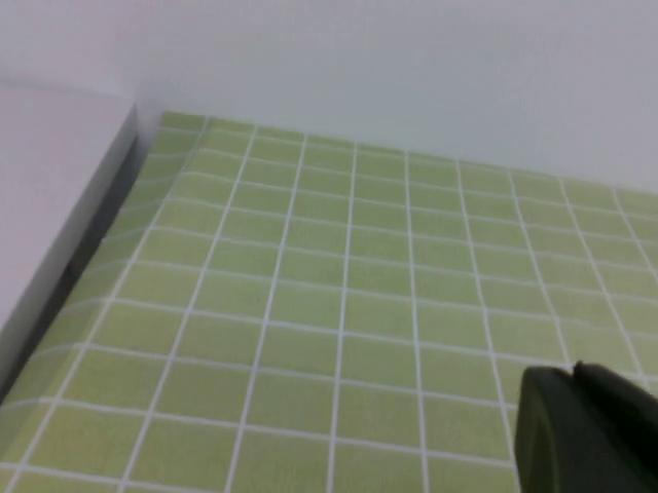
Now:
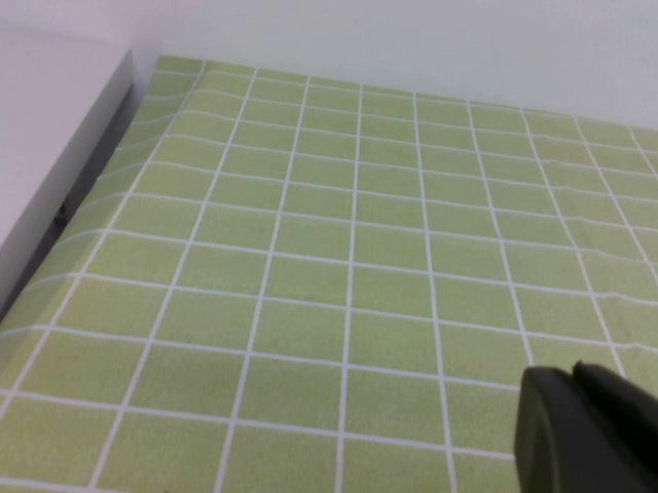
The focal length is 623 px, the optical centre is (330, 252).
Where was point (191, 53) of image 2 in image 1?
[194, 110]
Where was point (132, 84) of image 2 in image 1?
[137, 135]
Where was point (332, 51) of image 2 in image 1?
[328, 111]
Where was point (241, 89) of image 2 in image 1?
[240, 148]
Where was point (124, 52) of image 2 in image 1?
[130, 108]
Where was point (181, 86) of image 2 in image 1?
[183, 145]
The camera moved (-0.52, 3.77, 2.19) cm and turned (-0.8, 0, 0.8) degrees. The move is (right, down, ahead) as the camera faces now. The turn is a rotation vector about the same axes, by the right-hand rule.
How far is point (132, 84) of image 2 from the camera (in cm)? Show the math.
Match in image 1: (137, 135)
Lens distortion: small
Without the rotation = (137, 135) rotated by (0.8, 0, -0.8) degrees = (135, 129)
Parallax in y = 129 - 84 = 45 px
Pixels from centre = 129 - 252 = -123 px
Depth = (focal length * move down - pixels from centre * move ahead) / parallax = (623 * 3.77 - (-123) * 2.19) / 45 = (2348.71 - (-269.37)) / 45 = 2618.08 / 45 = 58.2 cm
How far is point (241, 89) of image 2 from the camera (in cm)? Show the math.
Match in image 1: (240, 148)
Lens distortion: small
Without the rotation = (240, 148) rotated by (0.8, 0, -0.8) degrees = (238, 140)
Parallax in y = 140 - 89 = 51 px
Pixels from centre = 140 - 252 = -112 px
Depth = (focal length * move down - pixels from centre * move ahead) / parallax = (623 * 3.77 - (-112) * 2.19) / 51 = (2348.71 - (-245.28)) / 51 = 2593.99 / 51 = 50.9 cm
